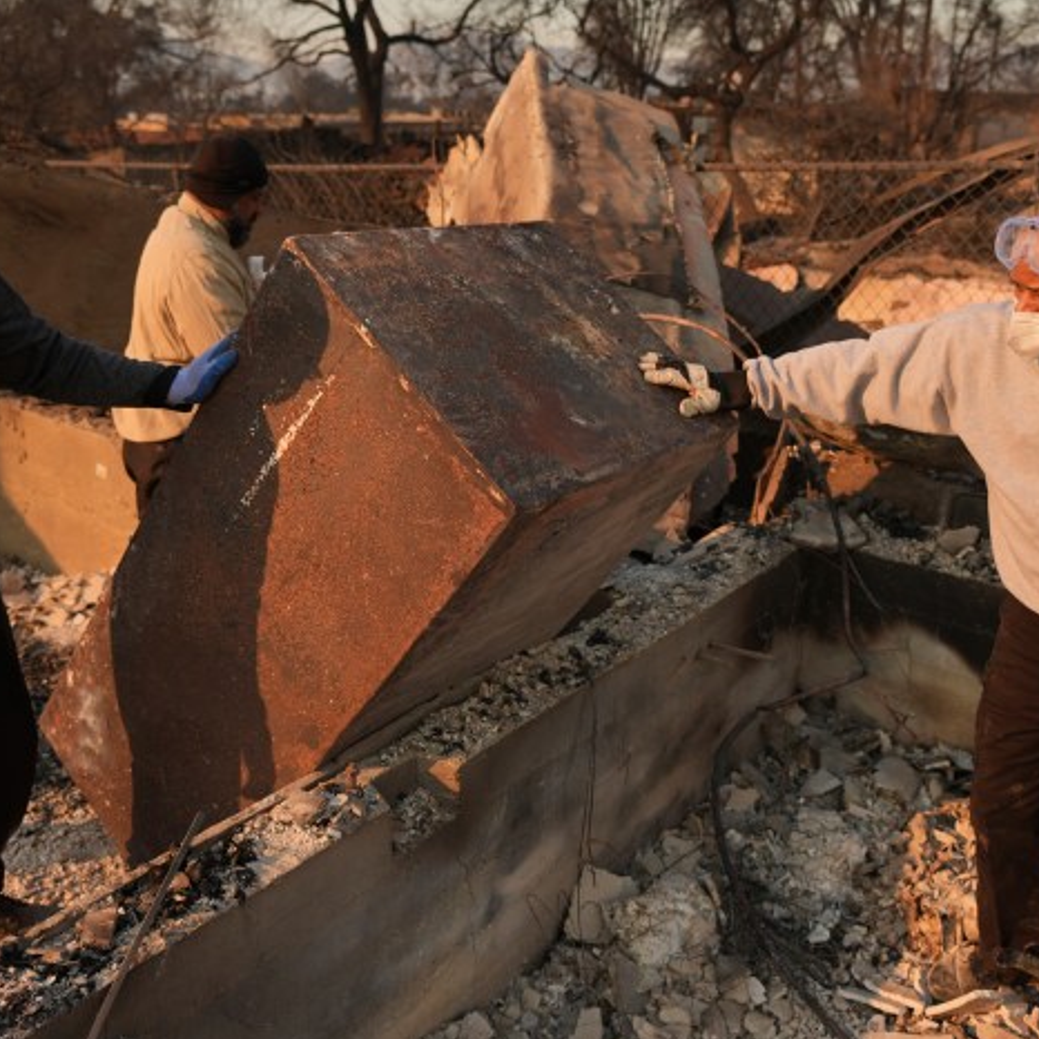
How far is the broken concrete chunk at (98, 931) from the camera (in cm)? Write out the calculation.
Edge pixels: (104, 907), (104, 950)
True span ~ 7.9 cm
Apparent span = 950 - 907 = 43 px
Focal length ~ 1080 px
Depth = focal length * true span / apparent span = 1080 * 7.9 / 43 = 198.4 cm
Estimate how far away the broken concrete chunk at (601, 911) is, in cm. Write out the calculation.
Edge pixels: (607, 869), (584, 945)
True span ~ 22.6 cm
Apparent span = sqrt((607 - 584)**2 + (945 - 869)**2) = 79 px
Depth = focal length * true span / apparent span = 1080 * 22.6 / 79 = 309.0 cm
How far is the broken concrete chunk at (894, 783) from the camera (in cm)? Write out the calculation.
Edge pixels: (875, 765), (918, 794)
True span ~ 17.7 cm
Apparent span = sqrt((918 - 875)**2 + (794 - 765)**2) = 52 px
Depth = focal length * true span / apparent span = 1080 * 17.7 / 52 = 367.6 cm
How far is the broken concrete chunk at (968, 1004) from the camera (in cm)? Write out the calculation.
Edge pixels: (923, 1013), (1003, 995)
True span ~ 21.8 cm
Apparent span = sqrt((1003 - 923)**2 + (1013 - 995)**2) = 82 px
Depth = focal length * true span / apparent span = 1080 * 21.8 / 82 = 287.1 cm
